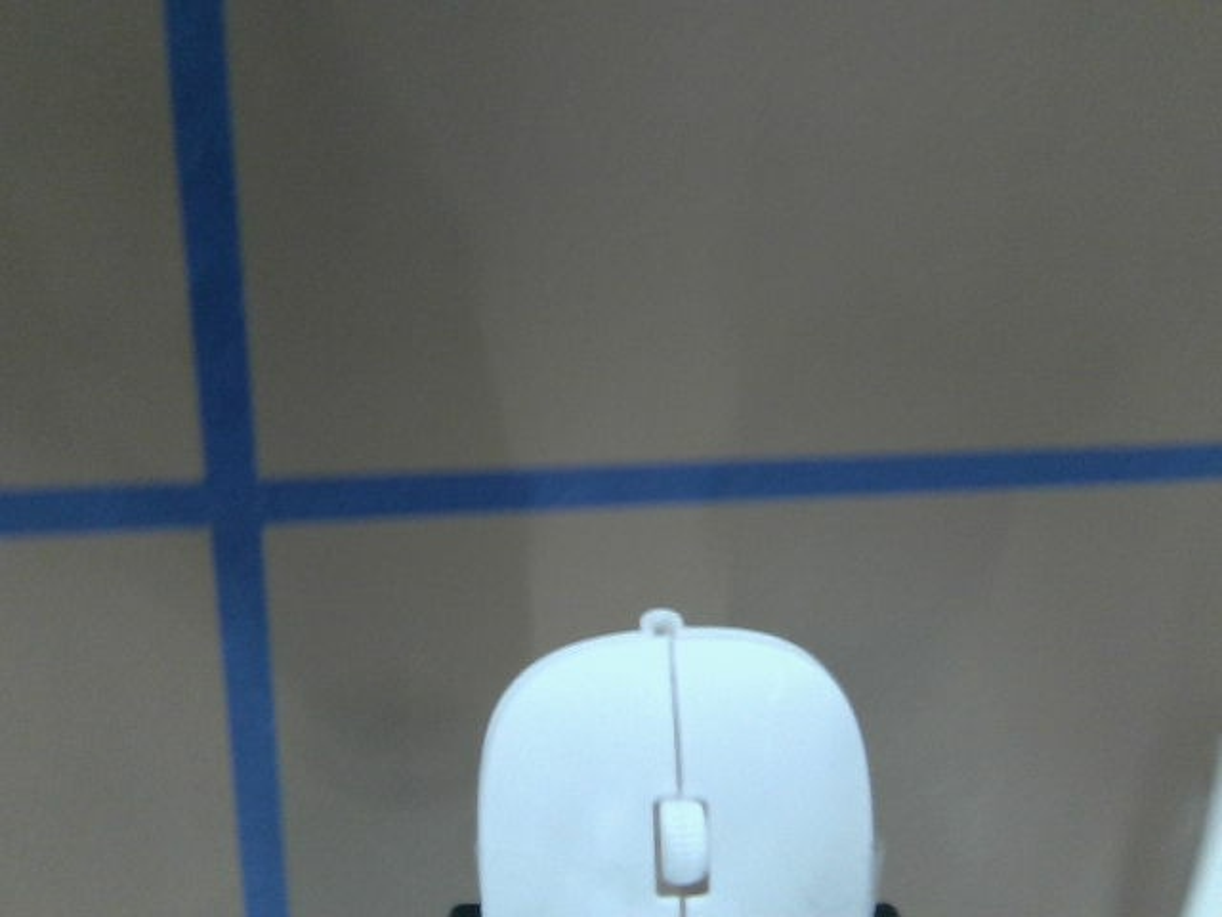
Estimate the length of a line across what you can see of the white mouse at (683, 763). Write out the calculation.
Physical size ≈ 5.4 cm
Opposite edges: (482, 763), (865, 763)
Size in pixels = 865 - 482 = 383 px
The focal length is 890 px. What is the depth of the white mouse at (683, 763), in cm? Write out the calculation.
Distance from the camera = focal length * physical size / size in pixels = 890 * 5.4 / 383 = 12.5 cm
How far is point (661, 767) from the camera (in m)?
0.123
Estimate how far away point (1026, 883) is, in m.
0.265
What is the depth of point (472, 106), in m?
0.171
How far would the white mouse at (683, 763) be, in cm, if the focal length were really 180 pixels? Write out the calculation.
Distance from the camera = focal length * physical size / size in pixels = 180 * 5.4 / 383 = 2.5 cm
